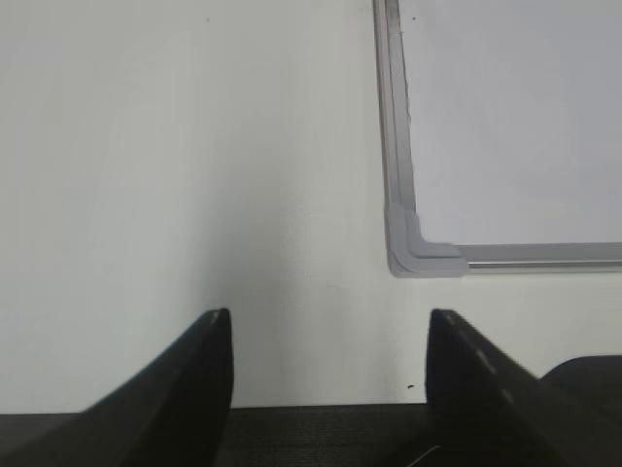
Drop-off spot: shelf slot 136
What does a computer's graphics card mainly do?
Renders images for the display
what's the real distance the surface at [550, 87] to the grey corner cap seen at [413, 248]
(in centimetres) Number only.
16.9
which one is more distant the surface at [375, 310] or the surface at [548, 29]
surface at [548, 29]
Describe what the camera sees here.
A white tabletop fills most of the view, with part of a flat white panel in a grey metal frame lying at the upper right. Two dark gripper fingers reach in from the bottom, and a dark area shows beyond the table's edge.
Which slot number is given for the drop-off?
Slot 136
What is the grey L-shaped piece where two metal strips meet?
A corner cap
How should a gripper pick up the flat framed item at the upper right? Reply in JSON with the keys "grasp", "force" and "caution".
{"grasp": "pinch the frame along one edge", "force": "gentle but firm", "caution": "keep it level and avoid scraping the flat face"}
